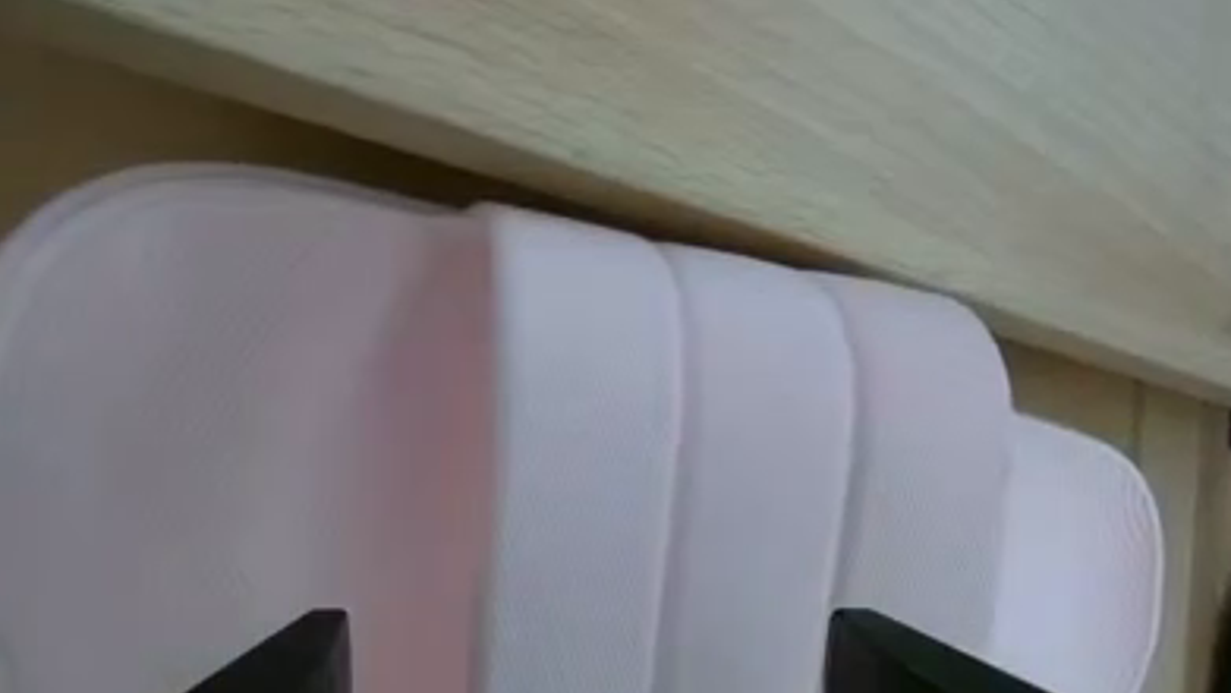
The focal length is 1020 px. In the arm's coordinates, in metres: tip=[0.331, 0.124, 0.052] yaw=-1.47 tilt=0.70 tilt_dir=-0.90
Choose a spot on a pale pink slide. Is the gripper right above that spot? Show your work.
Pale pink slide: at (681, 521)
Where the gripper would land: (555, 636)
Offset right in the picture ≈ 0.015 m
Offset up in the picture ≈ 0.013 m
Picture right, in the arm's axes = (cos(yaw), sin(yaw)) = (cos(-1.47), sin(-1.47)) = (0.101, -0.995)
Picture up, in the arm's axes = (-sin(yaw), cos(yaw)) = (0.995, 0.101)
Move = offset right × picture right + offset up × picture up = 0.015 × (0.101, -0.995) + 0.013 × (0.995, 0.101) = (0.014, -0.014) m
New position = tip + move = (0.331, 0.124) + (0.014, -0.014) = (0.345, 0.110) m
Length of the move = √(0.014² + (-0.014)²) = 0.01980 m
Lined up (within 0.02 m)? 0.01980 < 0.02, so yes
